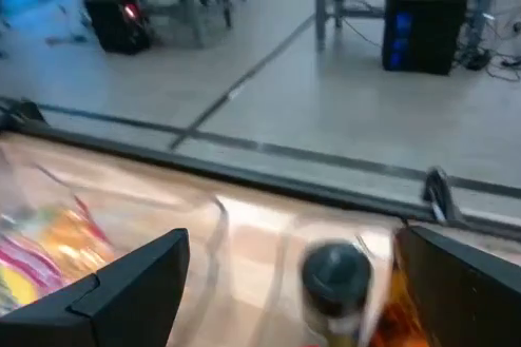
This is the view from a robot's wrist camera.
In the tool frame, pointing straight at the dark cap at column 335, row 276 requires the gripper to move down.
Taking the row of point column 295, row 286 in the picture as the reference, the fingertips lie above it.
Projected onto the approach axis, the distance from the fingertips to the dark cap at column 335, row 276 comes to 8 centimetres.
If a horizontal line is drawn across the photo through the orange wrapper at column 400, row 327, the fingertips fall above it.
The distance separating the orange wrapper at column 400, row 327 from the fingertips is 15 centimetres.
